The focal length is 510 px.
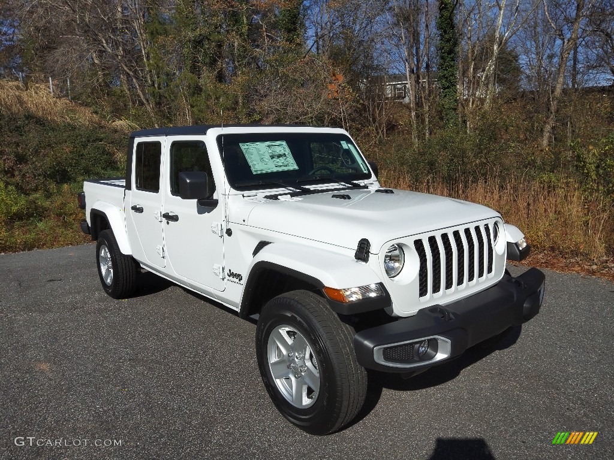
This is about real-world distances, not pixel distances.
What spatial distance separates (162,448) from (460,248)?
7.34ft

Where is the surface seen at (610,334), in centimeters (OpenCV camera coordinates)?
(270, 93, 451)

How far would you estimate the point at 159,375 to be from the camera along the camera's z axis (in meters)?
3.96

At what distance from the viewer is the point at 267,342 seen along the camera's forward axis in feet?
10.7

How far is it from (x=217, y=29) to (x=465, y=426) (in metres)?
18.8

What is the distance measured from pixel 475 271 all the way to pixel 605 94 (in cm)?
1798

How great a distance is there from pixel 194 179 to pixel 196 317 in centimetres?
195

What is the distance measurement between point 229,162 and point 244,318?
127cm

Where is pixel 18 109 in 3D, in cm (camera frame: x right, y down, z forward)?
(-929, -389, 1630)

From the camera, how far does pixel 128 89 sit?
22.4 meters

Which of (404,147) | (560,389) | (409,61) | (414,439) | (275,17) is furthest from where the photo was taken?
(409,61)

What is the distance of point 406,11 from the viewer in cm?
2327

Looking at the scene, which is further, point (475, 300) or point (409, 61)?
point (409, 61)

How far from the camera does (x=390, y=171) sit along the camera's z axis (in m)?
10.6

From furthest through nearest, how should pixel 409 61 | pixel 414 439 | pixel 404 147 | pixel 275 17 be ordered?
pixel 409 61 > pixel 275 17 > pixel 404 147 > pixel 414 439

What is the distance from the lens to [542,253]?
7.38 meters

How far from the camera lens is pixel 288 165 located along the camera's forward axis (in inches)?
171

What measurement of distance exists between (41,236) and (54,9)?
49.1ft

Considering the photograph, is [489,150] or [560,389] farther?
[489,150]

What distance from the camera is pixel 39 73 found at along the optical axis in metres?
24.3

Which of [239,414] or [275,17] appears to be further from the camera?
[275,17]

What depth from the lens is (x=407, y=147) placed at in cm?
1100

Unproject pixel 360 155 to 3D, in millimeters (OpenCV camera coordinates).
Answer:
(523, -727, 4934)
